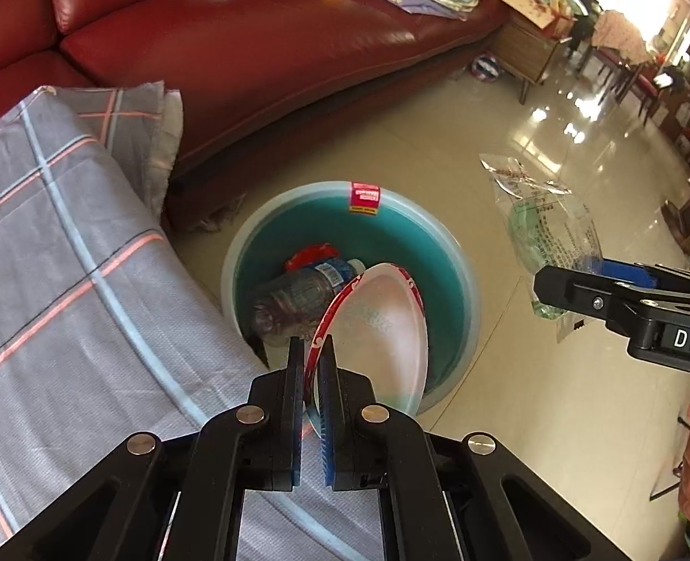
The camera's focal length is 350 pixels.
[request] Give a pixel on the red leather sofa, and its distance along the optical axis in centimeters. Answer in JSON.
[reply] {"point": [232, 36], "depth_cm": 49}
[request] Locate a round teal bin with one point. Answer in JSON.
[reply] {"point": [401, 245]}
[request] Report the depth value at the spot at (x=155, y=91). (in centimeters) Answer in JSON.
[reply] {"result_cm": 37}
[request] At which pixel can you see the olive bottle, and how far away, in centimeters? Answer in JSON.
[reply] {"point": null, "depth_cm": null}
